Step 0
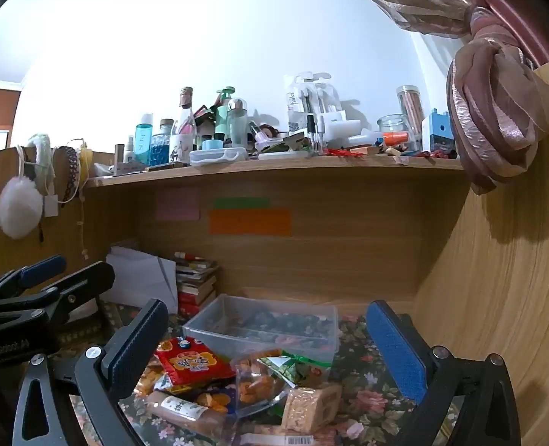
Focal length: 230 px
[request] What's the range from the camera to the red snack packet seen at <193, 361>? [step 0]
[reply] 25.3 centimetres
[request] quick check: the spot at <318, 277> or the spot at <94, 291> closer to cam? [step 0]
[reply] the spot at <94, 291>
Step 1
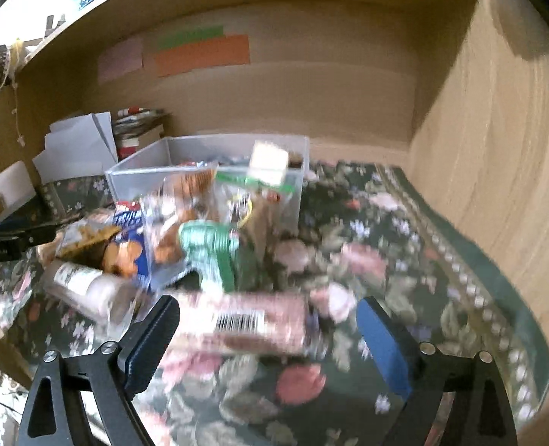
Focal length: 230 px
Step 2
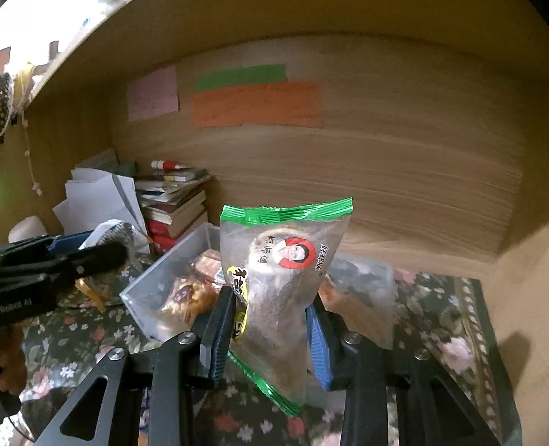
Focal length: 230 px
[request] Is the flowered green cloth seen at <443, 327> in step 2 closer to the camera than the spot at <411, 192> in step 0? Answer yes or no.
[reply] yes
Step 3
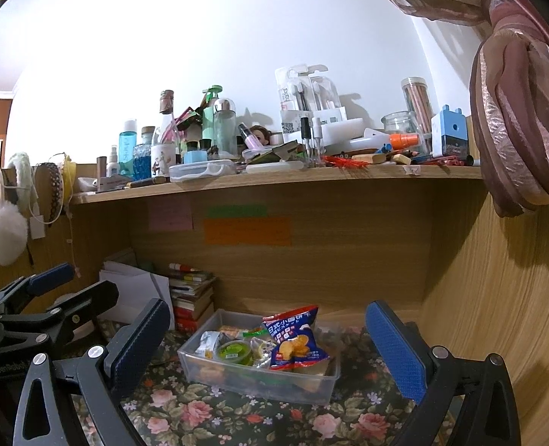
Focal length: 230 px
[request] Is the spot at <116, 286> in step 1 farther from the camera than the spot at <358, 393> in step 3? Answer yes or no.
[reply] no
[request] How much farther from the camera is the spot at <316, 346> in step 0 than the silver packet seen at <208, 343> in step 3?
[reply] 6.6 centimetres
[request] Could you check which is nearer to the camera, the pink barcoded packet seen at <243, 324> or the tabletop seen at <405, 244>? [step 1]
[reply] the pink barcoded packet
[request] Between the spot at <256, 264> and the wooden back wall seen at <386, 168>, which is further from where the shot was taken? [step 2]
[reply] the wooden back wall seen at <386, 168>
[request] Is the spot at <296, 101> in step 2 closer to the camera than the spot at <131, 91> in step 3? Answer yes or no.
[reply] yes
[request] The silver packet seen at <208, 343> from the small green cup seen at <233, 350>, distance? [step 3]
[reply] 5.0 centimetres
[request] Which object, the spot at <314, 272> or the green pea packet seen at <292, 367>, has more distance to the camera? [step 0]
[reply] the spot at <314, 272>
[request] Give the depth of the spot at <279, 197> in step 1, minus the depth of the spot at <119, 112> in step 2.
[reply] -18.1 centimetres
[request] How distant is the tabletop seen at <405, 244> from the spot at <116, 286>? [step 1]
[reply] 27.7 centimetres
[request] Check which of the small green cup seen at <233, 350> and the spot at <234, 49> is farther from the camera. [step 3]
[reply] the spot at <234, 49>
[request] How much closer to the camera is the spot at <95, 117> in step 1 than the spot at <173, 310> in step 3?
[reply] 16.0 centimetres
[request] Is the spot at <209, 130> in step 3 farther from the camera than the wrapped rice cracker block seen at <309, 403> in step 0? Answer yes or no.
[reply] yes
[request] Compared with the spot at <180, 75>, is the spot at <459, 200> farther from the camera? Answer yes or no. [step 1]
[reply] no
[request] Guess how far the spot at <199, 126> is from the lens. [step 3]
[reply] 47.4 centimetres
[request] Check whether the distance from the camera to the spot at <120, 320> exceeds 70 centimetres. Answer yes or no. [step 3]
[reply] no
